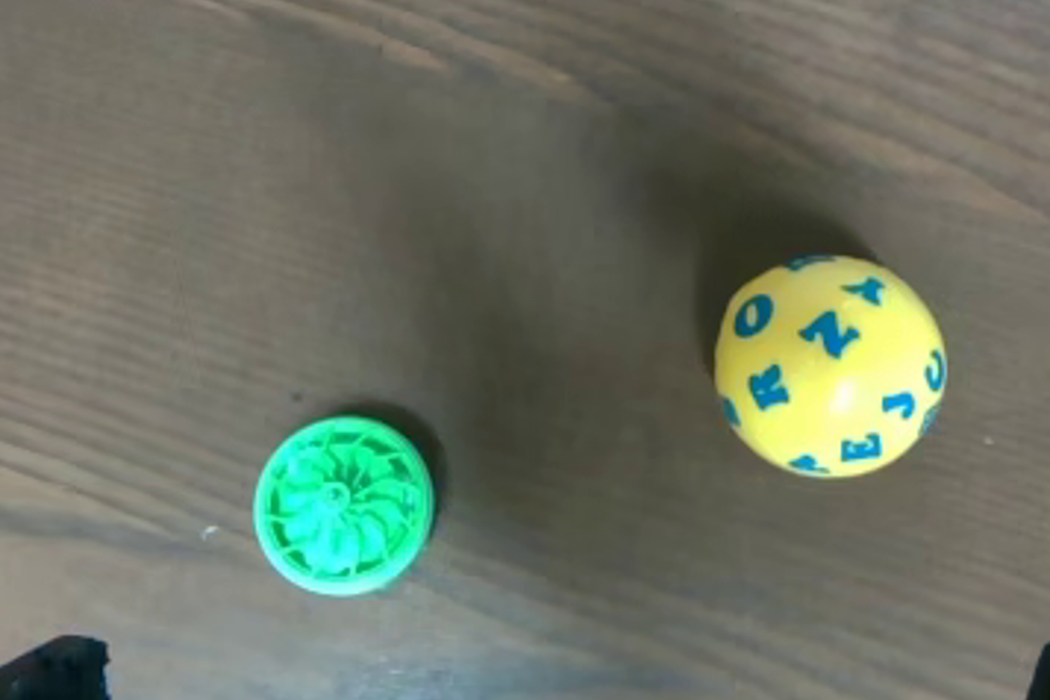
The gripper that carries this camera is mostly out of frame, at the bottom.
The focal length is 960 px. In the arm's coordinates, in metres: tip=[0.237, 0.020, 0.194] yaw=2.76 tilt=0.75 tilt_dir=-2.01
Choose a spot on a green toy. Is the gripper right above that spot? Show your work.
Green toy: pixel (342, 495)
Spot straight below the gripper: (512, 658)
Gap right in the image: about -0.050 m
Gap up in the image: about 0.046 m
Image right, in the arm's axes = (cos(yaw), sin(yaw)) = (cos(2.76), sin(2.76)) = (-0.928, 0.372)
Image up, in the arm's axes = (-sin(yaw), cos(yaw)) = (-0.372, -0.928)
Move = gap right * image right + gap up * image up = -0.050 * (-0.928, 0.372) + 0.046 * (-0.372, -0.928) = (0.029, -0.061) m
Target = tip + move = (0.237, 0.020) + (0.029, -0.061) = (0.266, -0.041) m
Distance to move = sqrt(0.029^2 + (-0.061)^2) = 0.068 m
Lined up (within 0.02 m)? 0.068 >= 0.02, so no
